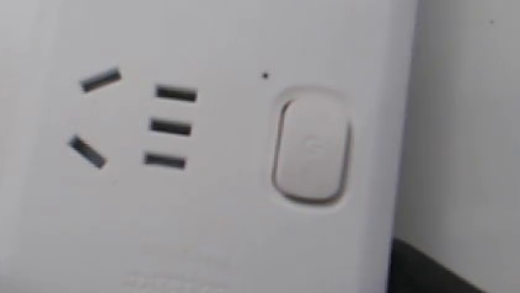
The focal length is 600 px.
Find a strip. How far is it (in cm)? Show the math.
Location: (191, 251)
Opposite edges: (24, 127), (399, 168)
Size in pixels = sqrt((399 - 24)^2 + (168 - 127)^2) = 377 px
True size ≈ 6.6 cm
Depth = focal length * true size / size in pixels = 600 * 6.6 / 377 = 10.5 cm
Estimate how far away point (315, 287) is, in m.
0.100
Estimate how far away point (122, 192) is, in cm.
10.4
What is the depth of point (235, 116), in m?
0.105
